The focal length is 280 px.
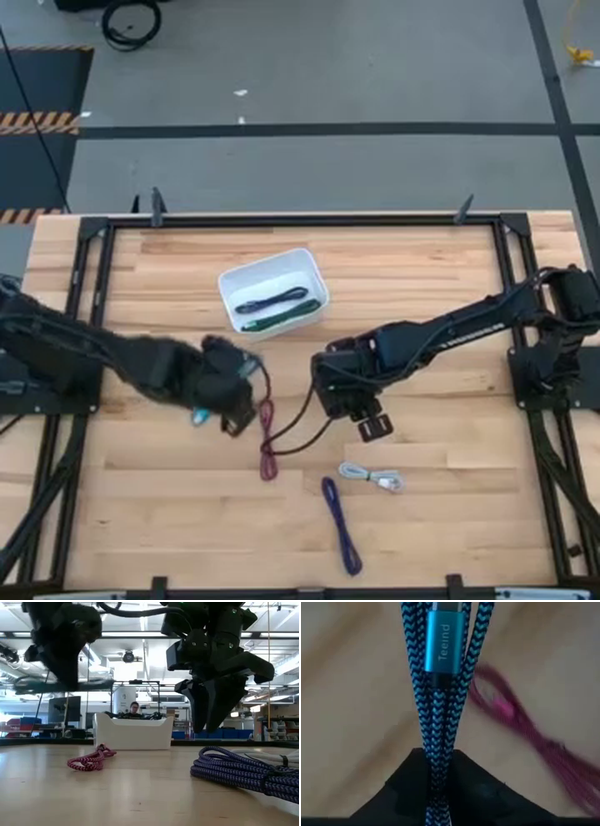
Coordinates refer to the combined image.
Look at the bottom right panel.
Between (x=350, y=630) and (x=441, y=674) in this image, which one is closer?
(x=441, y=674)

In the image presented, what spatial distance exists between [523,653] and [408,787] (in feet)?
0.57

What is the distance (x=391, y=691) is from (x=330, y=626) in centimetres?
6.3

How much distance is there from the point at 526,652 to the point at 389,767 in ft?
0.43

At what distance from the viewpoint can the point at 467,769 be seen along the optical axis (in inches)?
3.44

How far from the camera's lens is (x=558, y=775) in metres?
0.22

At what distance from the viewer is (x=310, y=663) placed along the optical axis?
18.9 centimetres

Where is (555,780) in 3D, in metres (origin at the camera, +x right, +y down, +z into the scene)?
(0.078, 0.050, 0.225)

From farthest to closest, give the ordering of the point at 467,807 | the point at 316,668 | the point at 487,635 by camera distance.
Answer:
the point at 487,635 > the point at 316,668 > the point at 467,807

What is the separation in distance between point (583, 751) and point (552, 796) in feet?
0.14

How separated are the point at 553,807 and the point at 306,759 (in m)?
0.19

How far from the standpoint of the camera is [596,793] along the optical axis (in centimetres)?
22.8

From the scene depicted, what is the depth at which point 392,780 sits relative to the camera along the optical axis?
77 mm

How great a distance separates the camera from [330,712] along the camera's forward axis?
192 mm

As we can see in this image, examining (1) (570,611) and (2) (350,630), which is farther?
(1) (570,611)

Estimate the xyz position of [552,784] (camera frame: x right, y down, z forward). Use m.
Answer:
(0.076, 0.054, 0.224)

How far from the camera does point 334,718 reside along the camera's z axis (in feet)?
0.63

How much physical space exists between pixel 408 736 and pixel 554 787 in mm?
117

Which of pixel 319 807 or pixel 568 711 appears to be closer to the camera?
pixel 319 807

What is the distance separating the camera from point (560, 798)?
226mm

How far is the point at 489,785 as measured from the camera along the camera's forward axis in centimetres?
7.8

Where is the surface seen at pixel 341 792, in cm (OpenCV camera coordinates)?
(-7.8, 5.7, 19.4)

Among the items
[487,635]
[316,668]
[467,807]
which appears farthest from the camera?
[487,635]
